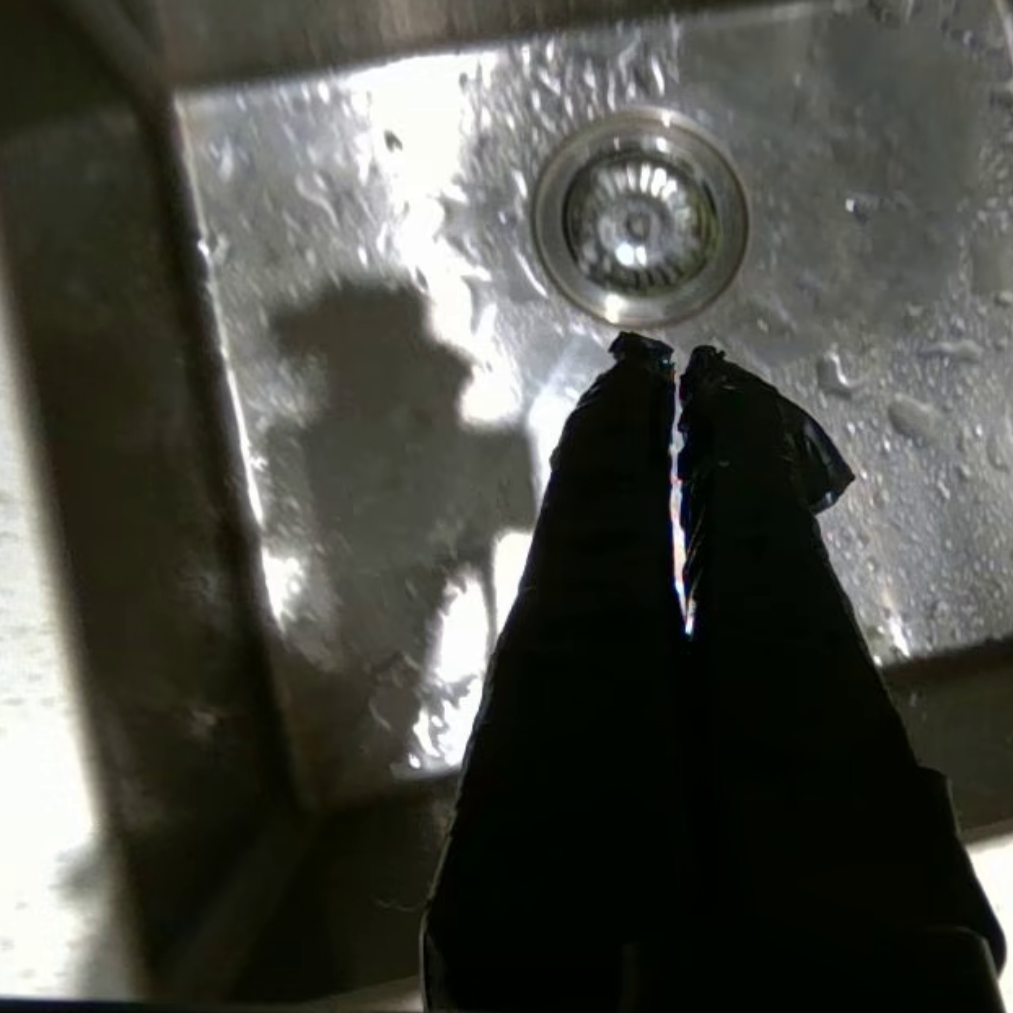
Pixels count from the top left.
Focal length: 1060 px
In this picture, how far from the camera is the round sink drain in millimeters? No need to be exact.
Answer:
around 583 mm
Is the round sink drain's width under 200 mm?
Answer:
yep
